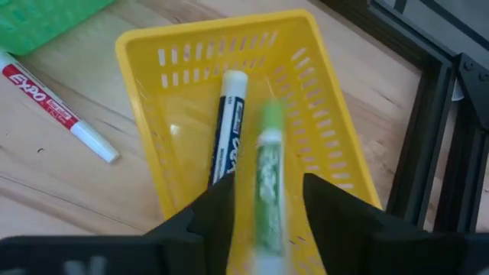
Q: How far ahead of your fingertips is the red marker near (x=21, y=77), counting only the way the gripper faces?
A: About 5.1 centimeters.
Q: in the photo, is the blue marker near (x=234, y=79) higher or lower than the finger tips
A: Higher.
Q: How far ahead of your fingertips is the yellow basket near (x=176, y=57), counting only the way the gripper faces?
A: About 5.3 centimeters.
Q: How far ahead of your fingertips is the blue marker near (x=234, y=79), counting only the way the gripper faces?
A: About 7.6 centimeters.
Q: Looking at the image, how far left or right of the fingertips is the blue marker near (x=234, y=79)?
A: 1.8 centimeters left.
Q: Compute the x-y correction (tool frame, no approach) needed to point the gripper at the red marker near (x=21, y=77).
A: 14.2 centimeters left, 3.9 centimeters up.
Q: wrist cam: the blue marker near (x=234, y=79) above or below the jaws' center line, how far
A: 3.5 centimeters up.
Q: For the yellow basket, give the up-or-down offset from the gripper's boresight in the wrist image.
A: 5.0 centimeters up.
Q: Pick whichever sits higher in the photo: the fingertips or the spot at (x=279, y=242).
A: The fingertips.
